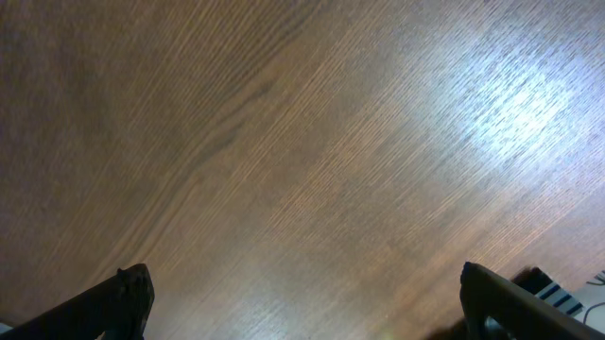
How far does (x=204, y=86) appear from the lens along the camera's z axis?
0.230m

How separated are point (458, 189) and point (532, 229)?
0.307ft

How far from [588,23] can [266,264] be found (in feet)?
1.058

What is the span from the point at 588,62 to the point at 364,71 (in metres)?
0.173

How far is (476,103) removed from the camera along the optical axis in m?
0.242

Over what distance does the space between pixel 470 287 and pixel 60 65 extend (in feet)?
0.923

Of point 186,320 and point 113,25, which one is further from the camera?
point 186,320

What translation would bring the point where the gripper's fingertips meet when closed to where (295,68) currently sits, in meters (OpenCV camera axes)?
(-0.003, -0.109, 0.133)

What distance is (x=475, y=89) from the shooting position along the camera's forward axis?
238 mm

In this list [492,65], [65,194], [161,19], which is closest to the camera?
[161,19]

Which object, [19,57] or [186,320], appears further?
[186,320]

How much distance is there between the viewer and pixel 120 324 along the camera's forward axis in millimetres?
83

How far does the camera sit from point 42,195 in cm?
25.9

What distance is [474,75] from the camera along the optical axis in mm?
234

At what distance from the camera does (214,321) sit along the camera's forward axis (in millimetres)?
320

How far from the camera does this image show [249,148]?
0.819 feet

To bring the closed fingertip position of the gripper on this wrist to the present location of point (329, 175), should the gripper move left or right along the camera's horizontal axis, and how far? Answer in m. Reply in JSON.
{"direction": "right", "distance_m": 0.025}

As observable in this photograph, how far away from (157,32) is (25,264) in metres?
0.253

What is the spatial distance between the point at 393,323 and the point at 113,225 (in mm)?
299

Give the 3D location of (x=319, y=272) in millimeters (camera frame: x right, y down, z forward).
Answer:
(19, 102, 300)

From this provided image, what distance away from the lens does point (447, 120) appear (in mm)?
247

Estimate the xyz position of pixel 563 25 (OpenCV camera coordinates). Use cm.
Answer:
(19.3, -10.5, 22.3)

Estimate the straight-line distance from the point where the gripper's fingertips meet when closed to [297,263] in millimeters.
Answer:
208

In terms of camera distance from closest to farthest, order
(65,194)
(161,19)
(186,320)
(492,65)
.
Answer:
1. (161,19)
2. (492,65)
3. (65,194)
4. (186,320)

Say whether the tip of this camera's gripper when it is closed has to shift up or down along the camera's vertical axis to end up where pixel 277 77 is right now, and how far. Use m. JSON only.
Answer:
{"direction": "up", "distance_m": 0.103}

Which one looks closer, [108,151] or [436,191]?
[108,151]

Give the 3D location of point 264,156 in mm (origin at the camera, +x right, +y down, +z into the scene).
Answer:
(-29, -10, 253)
